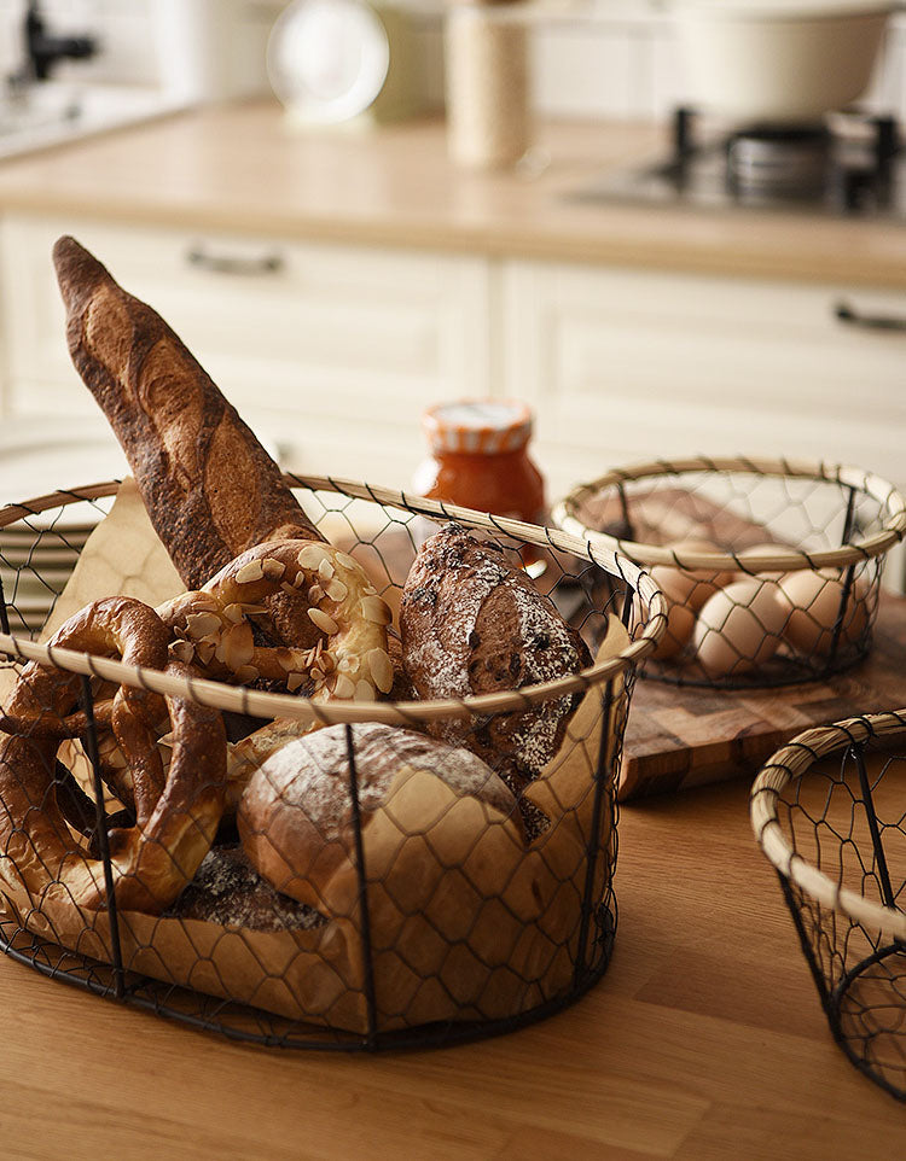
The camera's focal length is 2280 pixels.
Input: distance between the jar lid at <477, 426> and the glass jam jar at <482, 459>? Tell me briefly.
Output: Just about 2 centimetres.
Input: What's the end-to-end length of the jar lid at <477, 426>? Answer in a sentence.
Output: It's about 7 centimetres long.
Input: Camera distance of the baguette at <172, 427>? Answer in a sentence.
Output: I'd say 128 centimetres.
Input: Tell me how wide the glass jam jar at <482, 459> is. Answer in a sentence.
Output: It measures about 8 centimetres.
Input: What width must the gripper clear to close on the baguette at <172, 427>? Tell me briefly.
Output: Just about 6 centimetres.
